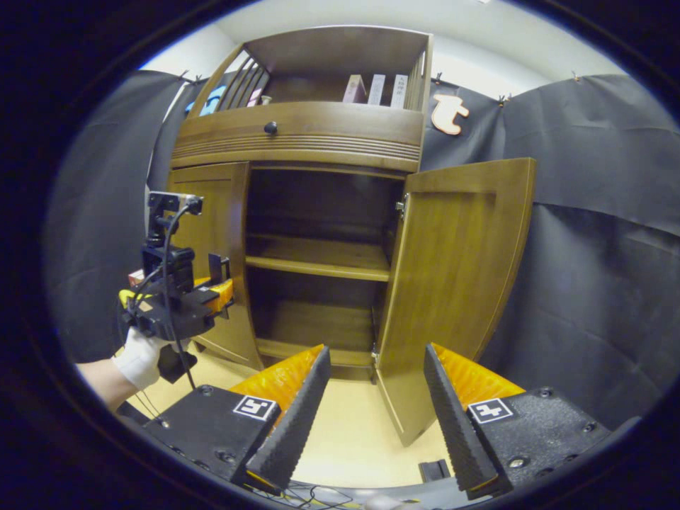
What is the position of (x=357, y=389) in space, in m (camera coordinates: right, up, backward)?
(0.030, -0.417, -0.516)

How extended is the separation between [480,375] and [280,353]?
553 mm

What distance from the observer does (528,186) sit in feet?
0.36

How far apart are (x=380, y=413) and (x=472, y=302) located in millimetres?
475

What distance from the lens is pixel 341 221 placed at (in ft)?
2.45

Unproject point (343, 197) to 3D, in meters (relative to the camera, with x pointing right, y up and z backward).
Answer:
(0.009, 0.215, -0.725)

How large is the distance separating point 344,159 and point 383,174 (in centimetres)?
7.7

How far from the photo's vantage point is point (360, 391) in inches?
20.07

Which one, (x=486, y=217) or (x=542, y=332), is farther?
(x=542, y=332)

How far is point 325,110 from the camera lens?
0.35 m

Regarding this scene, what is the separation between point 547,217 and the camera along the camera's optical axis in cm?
52.8

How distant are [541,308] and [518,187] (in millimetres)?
741

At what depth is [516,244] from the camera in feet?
0.41

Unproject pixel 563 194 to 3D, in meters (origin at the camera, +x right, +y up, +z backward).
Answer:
(0.709, 0.240, -0.436)

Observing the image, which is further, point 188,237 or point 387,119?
point 188,237

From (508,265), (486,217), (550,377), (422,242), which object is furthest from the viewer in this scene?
(550,377)

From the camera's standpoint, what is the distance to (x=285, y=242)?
62.7 cm

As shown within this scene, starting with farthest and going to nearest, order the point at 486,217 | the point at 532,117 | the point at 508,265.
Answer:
the point at 532,117
the point at 486,217
the point at 508,265

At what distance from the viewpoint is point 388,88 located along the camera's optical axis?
0.53 m

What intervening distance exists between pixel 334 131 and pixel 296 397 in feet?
1.42

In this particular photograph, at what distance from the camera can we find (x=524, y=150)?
63.0cm

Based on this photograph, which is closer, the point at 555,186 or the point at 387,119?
the point at 387,119

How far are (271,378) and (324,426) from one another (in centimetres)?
47.1
